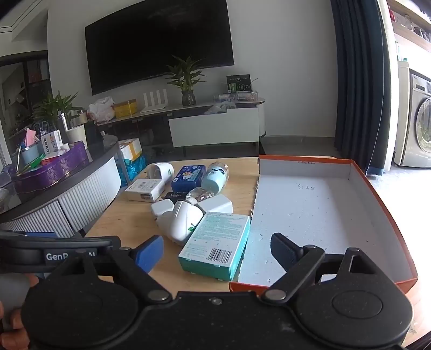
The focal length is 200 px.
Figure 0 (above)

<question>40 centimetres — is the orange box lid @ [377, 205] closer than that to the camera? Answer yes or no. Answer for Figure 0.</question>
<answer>yes</answer>
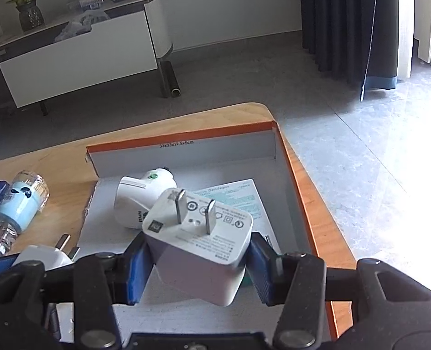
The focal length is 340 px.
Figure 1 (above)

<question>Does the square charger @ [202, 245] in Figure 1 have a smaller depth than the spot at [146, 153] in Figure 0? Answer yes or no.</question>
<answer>yes</answer>
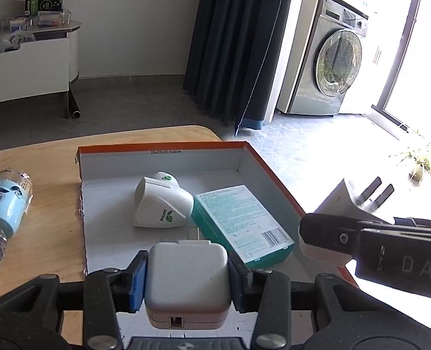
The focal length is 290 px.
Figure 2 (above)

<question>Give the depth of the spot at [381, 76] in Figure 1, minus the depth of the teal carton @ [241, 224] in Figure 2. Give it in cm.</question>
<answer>85.1 centimetres</answer>
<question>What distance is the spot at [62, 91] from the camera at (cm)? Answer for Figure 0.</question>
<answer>154.7 centimetres</answer>
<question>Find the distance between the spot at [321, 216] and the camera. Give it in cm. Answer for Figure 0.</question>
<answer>31.1 centimetres</answer>
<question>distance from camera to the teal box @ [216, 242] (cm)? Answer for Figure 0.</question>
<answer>25.5 centimetres</answer>
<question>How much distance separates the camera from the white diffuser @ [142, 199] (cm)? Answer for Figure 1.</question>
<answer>30.4 centimetres</answer>
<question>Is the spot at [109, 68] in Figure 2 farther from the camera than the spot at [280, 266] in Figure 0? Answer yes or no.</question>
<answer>yes</answer>
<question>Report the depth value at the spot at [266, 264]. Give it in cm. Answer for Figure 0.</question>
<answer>24.8 centimetres</answer>
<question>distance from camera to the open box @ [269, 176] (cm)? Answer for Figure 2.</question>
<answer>35.3 centimetres</answer>
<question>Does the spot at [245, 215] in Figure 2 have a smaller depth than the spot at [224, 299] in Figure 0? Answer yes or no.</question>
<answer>no</answer>
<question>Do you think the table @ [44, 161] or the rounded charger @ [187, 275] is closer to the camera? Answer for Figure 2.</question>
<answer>the rounded charger</answer>
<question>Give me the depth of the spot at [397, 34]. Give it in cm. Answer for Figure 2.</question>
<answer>193.8 centimetres</answer>
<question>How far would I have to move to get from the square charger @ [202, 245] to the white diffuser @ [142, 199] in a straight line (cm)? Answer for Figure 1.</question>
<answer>20.0 centimetres</answer>
